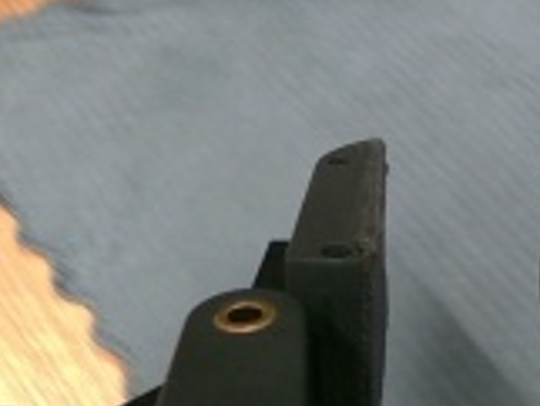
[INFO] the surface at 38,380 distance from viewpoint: 138mm
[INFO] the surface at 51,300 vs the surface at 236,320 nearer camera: the surface at 236,320
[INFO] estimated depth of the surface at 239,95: 163mm
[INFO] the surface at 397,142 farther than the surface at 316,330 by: 75mm
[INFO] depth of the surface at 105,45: 179mm
